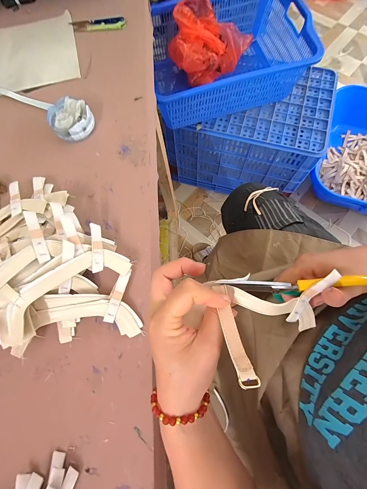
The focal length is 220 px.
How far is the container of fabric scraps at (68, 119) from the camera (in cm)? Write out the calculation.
Edges: (47, 120), (95, 120)
Physical span ≈ 8.1 cm
Span in the image = 95 - 47 = 48 px
Depth = focal length * physical span / span in the image = 220 * 8.1 / 48 = 37.1 cm
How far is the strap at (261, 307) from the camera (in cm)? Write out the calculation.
Edges: (205, 283), (335, 282)
Physical span ≈ 12.6 cm
Span in the image = sqrt((335 - 205)^2 + (283 - 282)^2) = 130 px
Depth = focal length * physical span / span in the image = 220 * 12.6 / 130 = 21.3 cm
